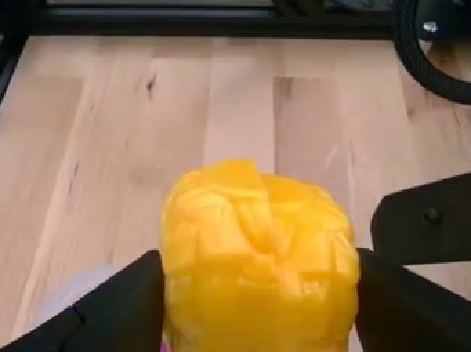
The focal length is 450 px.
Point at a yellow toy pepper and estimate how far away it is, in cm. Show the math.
Location: (258, 250)
Endpoints: (166, 293), (356, 281)
Apparent span = √((356 − 166)² + (293 − 281)²) = 190 px
Physical span ≈ 3.8 cm
Distance = focal length × physical span / apparent span = 450 × 3.8 / 190 = 9.0 cm
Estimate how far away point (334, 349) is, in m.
0.091
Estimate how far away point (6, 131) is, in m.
0.312
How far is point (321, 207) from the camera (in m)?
0.092
